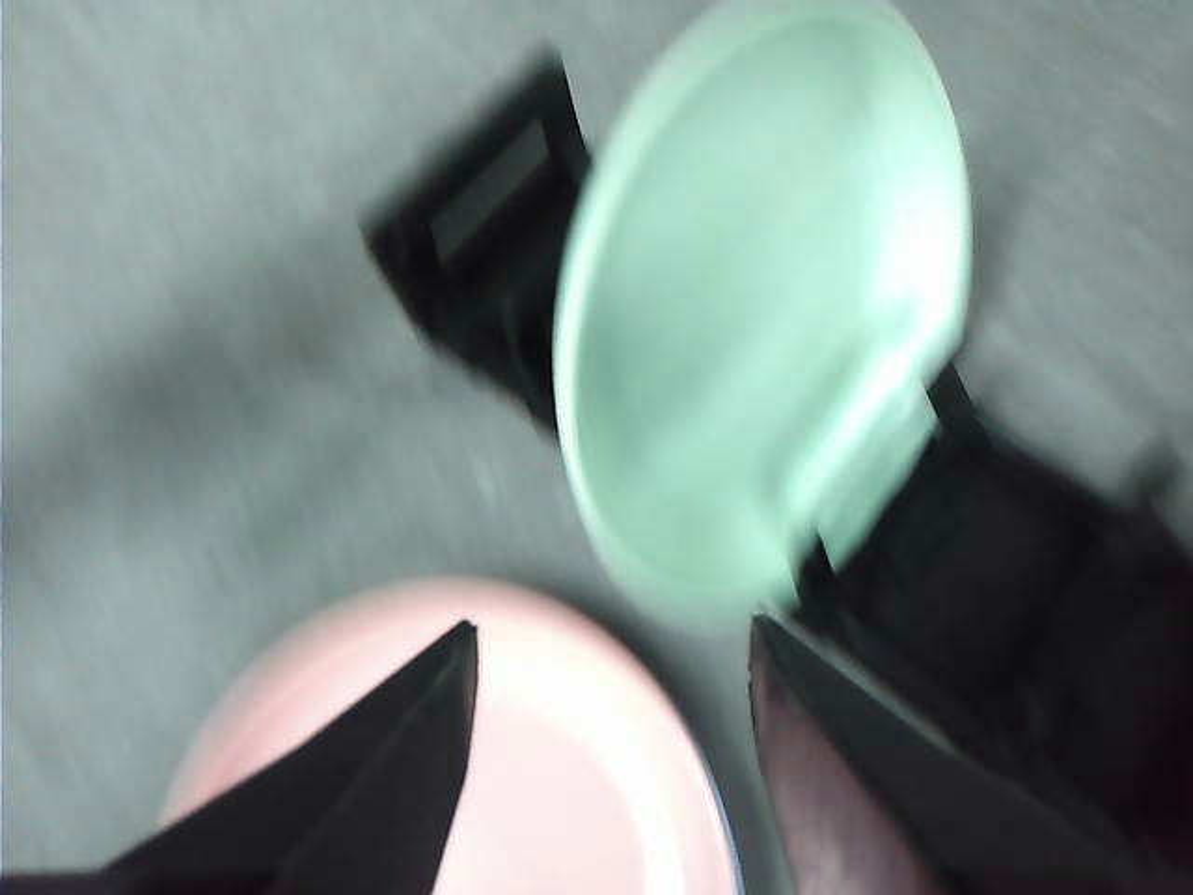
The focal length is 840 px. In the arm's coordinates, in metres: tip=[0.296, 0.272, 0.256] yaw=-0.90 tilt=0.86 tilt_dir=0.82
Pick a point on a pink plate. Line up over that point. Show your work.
Pink plate: at (589, 797)
Where the gripper would land: (702, 784)
Offset right in the picture ≈ -0.044 m
Offset up in the picture ≈ -0.002 m
Picture right, in the arm's axes = (cos(yaw), sin(yaw)) = (cos(-0.90), sin(-0.90)) = (0.622, -0.783)
Picture up, in the arm's axes = (-sin(yaw), cos(yaw)) = (0.783, 0.622)
Move = offset right * picture right + offset up * picture up = -0.044 * (0.622, -0.783) + (-0.002) * (0.783, 0.622) = (-0.029, 0.033) m
New position = tip + move = (0.296, 0.272) + (-0.029, 0.033) = (0.267, 0.305) m
Distance to move = sqrt((-0.029)^2 + 0.033^2) = 0.044 m
Lined up before moving (within 0.02 m)? 0.044 >= 0.02, so no
